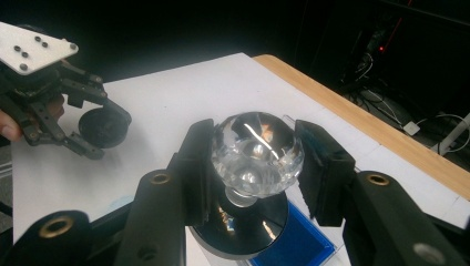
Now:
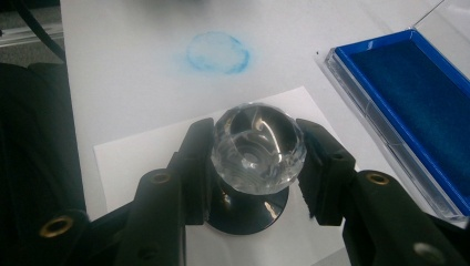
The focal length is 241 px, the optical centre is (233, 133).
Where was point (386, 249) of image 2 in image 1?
on the gripper
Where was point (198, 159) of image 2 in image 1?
on the gripper
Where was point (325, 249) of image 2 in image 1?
out of view
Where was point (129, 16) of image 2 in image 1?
[63, 195]
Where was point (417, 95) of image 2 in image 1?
hidden
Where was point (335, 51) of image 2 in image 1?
hidden
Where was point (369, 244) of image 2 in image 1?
on the gripper
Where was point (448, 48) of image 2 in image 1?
hidden
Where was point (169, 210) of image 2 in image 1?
on the gripper
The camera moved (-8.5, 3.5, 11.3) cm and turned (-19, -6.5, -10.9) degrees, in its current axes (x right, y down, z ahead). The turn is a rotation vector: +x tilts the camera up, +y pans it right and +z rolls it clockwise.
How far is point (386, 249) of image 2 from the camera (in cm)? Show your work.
Match in image 1: it moves with the camera, so can't triangulate
Depth by eye ~ 5.2 cm
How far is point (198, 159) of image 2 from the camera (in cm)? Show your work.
Match in image 1: it moves with the camera, so can't triangulate
Depth by eye ~ 7.8 cm
